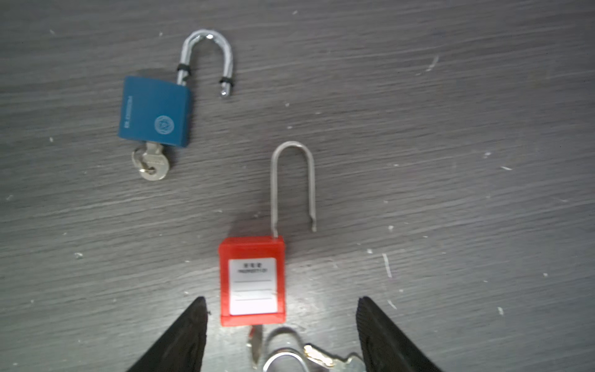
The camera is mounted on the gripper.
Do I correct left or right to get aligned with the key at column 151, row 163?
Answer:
left
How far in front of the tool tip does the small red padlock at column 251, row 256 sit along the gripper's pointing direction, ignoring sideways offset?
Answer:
~3.2 cm
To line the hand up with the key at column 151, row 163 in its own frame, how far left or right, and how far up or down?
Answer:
8.0 cm to the left, then 4.2 cm up
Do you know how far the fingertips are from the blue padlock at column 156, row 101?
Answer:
~12.6 cm
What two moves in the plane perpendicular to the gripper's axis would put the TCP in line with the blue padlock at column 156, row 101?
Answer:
7.3 cm to the left, then 7.4 cm up
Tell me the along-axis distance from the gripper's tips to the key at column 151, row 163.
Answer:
~6.1 cm
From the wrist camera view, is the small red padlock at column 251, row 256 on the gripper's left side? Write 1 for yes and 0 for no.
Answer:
1
